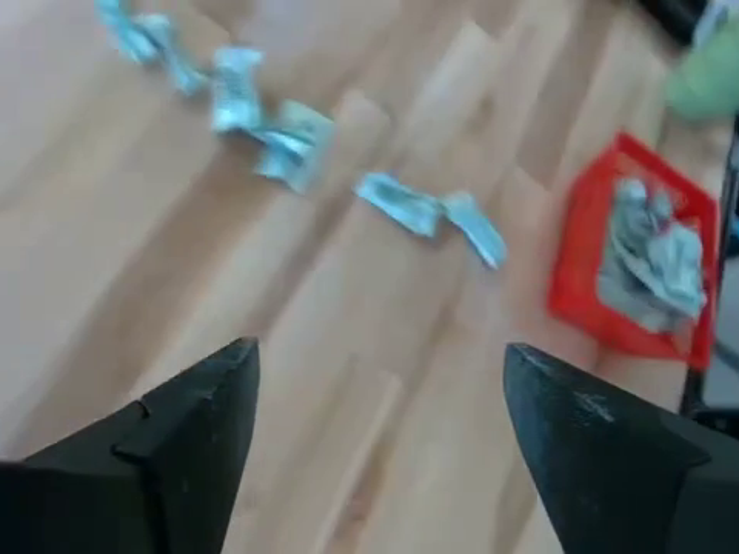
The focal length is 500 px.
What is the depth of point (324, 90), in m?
0.35
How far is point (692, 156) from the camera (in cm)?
50.6
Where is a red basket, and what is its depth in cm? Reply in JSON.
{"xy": [625, 160], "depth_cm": 38.9}
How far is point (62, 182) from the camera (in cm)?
27.0
